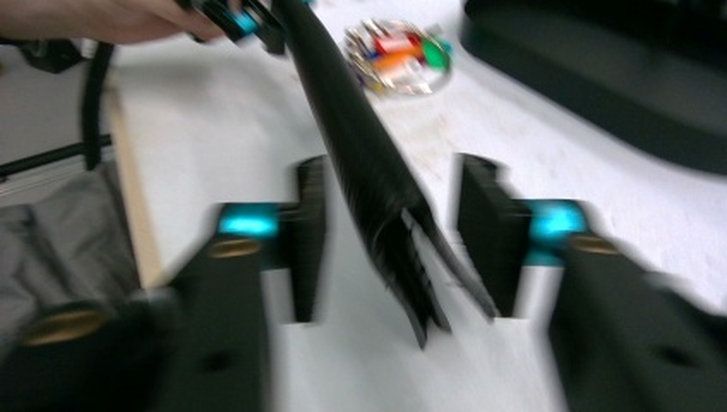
Prompt: Can you measure the point at (383, 50) to the point at (510, 236)? Measure in cm.
Response: 27.8 centimeters.

Prompt: Can you measure the point at (352, 313) to the point at (436, 117)? Measure in cm.
Response: 16.3 centimeters.

Prompt: Can you measure the point at (247, 107) to the point at (302, 229)? Measure in cm.
Response: 24.6 centimeters.

Prompt: Quick one: depth of the point at (247, 107)? Measure in cm.
Response: 30.1 centimeters.

Prompt: Could you check which is nearer to the camera, the point at (352, 313) or the point at (510, 236)?
Response: The point at (510, 236).

Prompt: So is the point at (436, 117) further from the camera than 20 centimeters, would you say? Yes or no?
Response: Yes.

Prompt: Is it more than 24 centimeters from the camera to the point at (383, 50)? Yes or no?
Response: Yes.

Prompt: The point at (563, 95) is less than 10 centimeters from camera, true? Yes or no?
Response: No.

